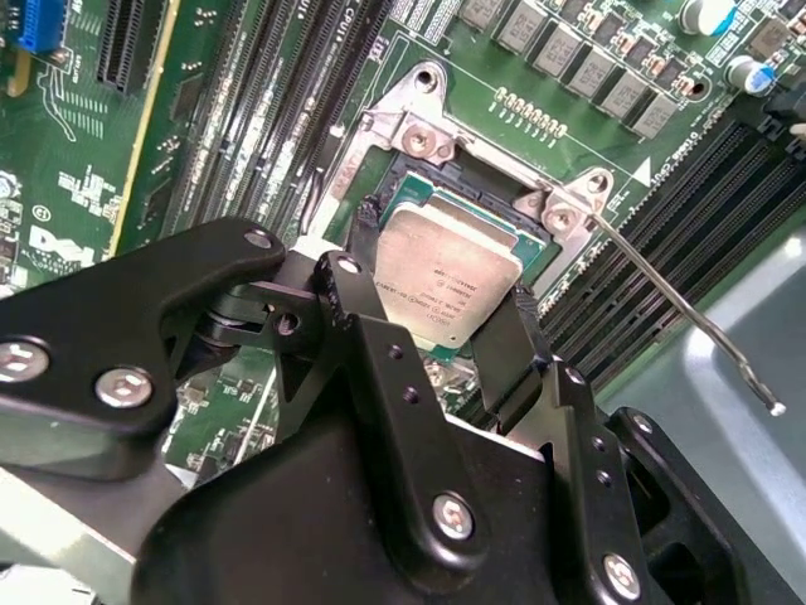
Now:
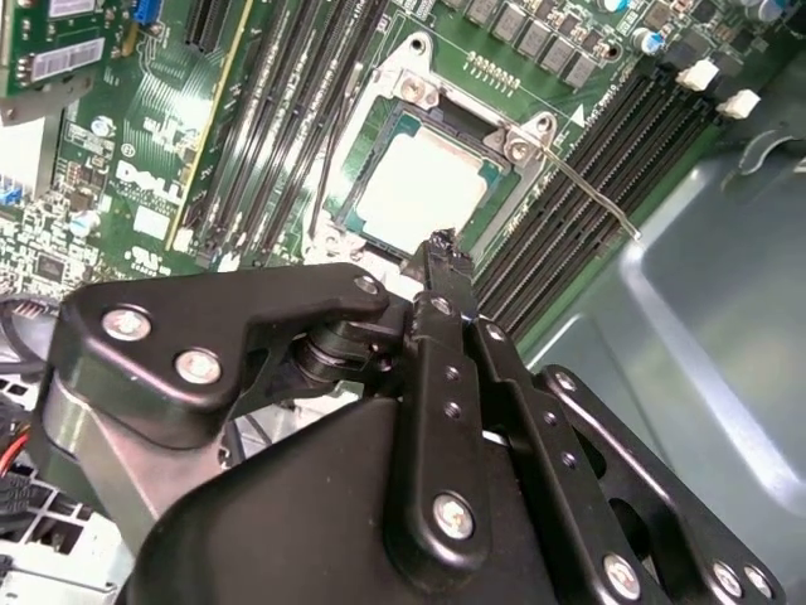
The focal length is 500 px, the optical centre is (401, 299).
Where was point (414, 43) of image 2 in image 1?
[422, 76]
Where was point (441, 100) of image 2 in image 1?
[458, 153]
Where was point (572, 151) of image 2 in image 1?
[631, 217]
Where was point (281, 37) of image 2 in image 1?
[236, 68]
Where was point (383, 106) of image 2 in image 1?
[378, 160]
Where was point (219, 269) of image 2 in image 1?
hidden
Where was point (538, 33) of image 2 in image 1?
[598, 65]
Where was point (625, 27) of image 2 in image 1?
[718, 54]
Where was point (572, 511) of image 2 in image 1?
on the gripper
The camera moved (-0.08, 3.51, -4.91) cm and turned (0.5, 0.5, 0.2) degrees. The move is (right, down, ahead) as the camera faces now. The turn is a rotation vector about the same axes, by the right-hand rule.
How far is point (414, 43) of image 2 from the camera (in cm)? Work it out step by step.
Same point in image 1: (422, 76)
Lens distortion: small
Corrected for the turn = (422, 76) rotated by (-0.5, -0.5, -0.2) degrees = (417, 81)
Shift in y = 81 − 43 = 38 px
Pixels from centre = 81 − 299 = -218 px
Depth = (focal length × move down − pixels from centre × move ahead) ÷ shift = (500 × 3.51 − (-218) × (-4.91)) ÷ 38 = (1755 − 1070.38) ÷ 38 = 684.62 ÷ 38 = 18.0 cm
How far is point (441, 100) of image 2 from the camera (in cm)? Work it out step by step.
Same point in image 1: (458, 153)
Lens distortion: small
Corrected for the turn = (458, 153) rotated by (-0.5, -0.5, -0.2) degrees = (453, 158)
Shift in y = 158 − 100 = 58 px
Pixels from centre = 158 − 299 = -141 px
Depth = (focal length × move down − pixels from centre × move ahead) ÷ shift = (500 × 3.51 − (-141) × (-4.91)) ÷ 58 = (1755 − 692.31) ÷ 58 = 1062.69 ÷ 58 = 18.3 cm
